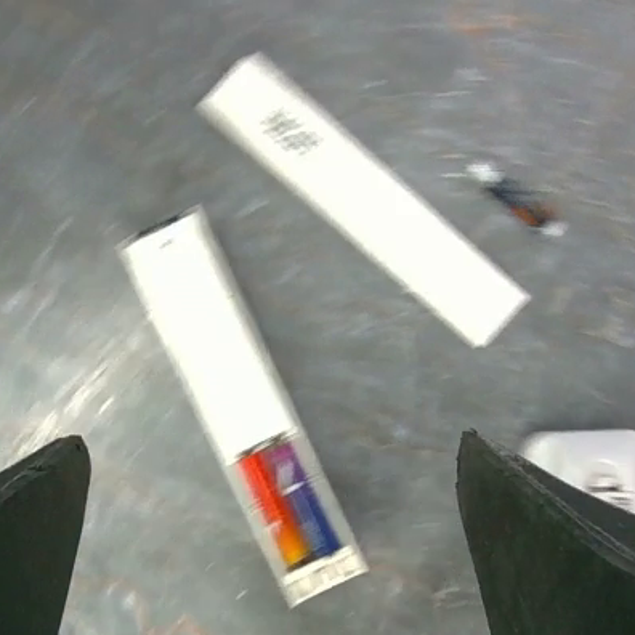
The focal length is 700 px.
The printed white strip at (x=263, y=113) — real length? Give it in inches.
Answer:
Best guess, 6.0 in.
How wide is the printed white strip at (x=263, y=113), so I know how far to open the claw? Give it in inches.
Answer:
Somewhere near 1.2 in.
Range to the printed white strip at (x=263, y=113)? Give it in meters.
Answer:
I'd estimate 0.283 m.
